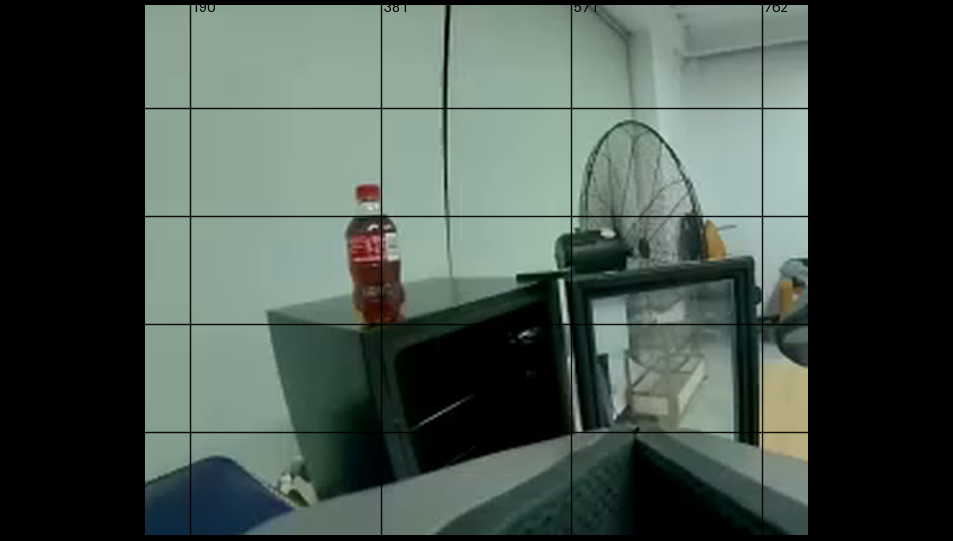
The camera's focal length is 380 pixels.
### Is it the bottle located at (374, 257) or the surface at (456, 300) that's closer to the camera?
The bottle located at (374, 257)

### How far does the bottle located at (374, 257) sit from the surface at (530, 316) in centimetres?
32.7cm

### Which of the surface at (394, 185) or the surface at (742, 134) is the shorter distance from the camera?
The surface at (394, 185)

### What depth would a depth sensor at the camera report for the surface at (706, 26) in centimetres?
262.2cm

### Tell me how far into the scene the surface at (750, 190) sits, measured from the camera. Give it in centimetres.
265.4cm

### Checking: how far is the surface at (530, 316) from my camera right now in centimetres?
70.5cm

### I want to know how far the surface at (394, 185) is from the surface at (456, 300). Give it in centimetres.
80.2cm

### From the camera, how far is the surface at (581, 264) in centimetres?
103.7cm

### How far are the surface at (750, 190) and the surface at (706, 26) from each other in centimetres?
159.8cm

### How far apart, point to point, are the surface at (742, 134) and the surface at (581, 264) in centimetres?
277.6cm

